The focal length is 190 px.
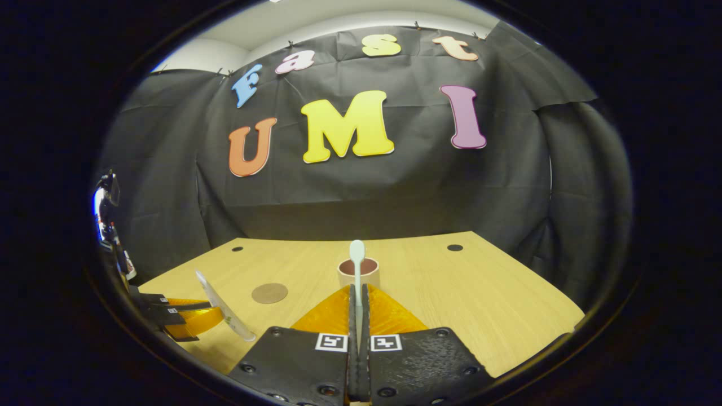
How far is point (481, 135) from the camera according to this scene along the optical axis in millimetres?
501

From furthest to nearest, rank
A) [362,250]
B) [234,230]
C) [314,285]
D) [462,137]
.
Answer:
[234,230], [462,137], [314,285], [362,250]

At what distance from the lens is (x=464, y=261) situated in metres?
0.409

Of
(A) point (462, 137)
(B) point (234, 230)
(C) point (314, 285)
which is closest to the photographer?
(C) point (314, 285)

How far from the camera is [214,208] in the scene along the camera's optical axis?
2.329ft

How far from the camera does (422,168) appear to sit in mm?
577

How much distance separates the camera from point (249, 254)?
54.3cm

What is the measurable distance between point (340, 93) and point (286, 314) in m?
0.824

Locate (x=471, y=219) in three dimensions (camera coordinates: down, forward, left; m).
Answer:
(0.050, 0.597, -0.412)

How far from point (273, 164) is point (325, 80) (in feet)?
1.578

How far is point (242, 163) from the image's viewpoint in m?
0.675

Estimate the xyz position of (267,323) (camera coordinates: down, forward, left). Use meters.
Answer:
(0.242, 0.229, 0.175)

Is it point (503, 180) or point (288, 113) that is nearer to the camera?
point (503, 180)

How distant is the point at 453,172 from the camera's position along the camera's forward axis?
22.17 inches

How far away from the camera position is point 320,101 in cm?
60.3

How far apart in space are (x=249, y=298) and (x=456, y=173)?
0.740m

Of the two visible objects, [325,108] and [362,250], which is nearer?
[362,250]

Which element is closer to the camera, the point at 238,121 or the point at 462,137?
the point at 462,137

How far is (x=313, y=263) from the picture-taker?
1.592ft

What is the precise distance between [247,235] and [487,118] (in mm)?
1179

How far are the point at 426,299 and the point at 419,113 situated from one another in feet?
2.142

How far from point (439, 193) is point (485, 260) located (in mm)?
305

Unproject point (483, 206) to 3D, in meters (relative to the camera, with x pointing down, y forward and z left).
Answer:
(-0.008, 0.571, -0.455)
